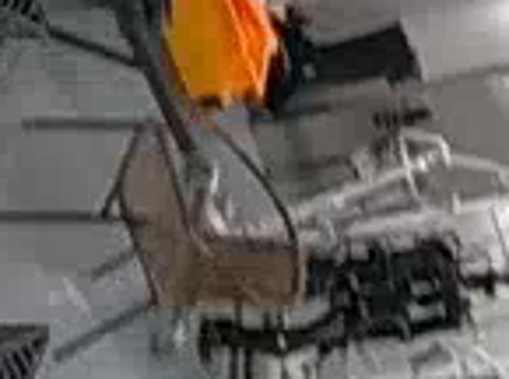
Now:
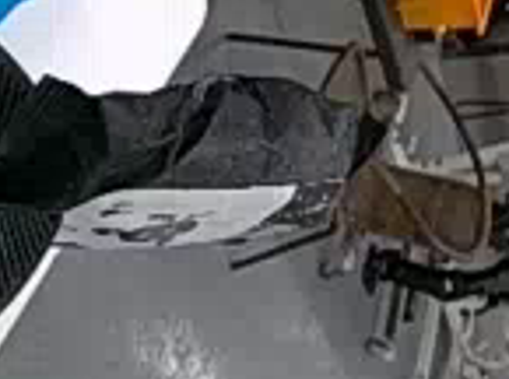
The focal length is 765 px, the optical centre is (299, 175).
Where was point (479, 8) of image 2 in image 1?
[254, 71]
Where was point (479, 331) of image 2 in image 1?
out of view
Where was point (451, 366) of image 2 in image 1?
out of view
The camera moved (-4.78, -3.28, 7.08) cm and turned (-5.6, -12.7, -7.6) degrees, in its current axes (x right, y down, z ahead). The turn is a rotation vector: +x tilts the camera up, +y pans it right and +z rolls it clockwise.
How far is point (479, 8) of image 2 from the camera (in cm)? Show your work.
In image 1: (254, 71)
Lens distortion: small
With the camera's turn undone = (254, 71) rotated by (5.6, 12.7, 7.6) degrees = (445, -2)
Parallax in x = 445 − 479 = -34 px
Pixels from centre = 445 − 299 = 146 px
Depth = (focal length × move right − pixels from centre × move ahead) / parallax = (765 × (-4.78) − 146 × 7.08) / (-34) = (-3656.7 − 1033.68) / (-34) = -4690.38 / (-34) = 138.0 cm
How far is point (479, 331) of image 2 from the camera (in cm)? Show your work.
In image 1: out of view, so can't triangulate
Depth ≈ 502.0 cm
